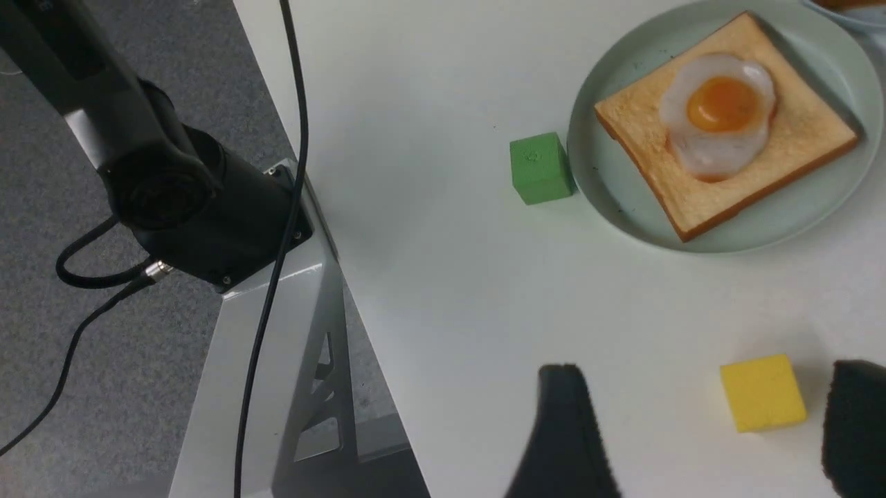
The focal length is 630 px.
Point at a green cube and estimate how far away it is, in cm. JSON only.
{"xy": [540, 163], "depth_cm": 42.6}
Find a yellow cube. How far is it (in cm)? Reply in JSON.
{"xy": [761, 388], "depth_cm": 33.1}
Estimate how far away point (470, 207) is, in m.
0.478
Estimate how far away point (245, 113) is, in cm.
177.2
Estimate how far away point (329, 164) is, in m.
0.547
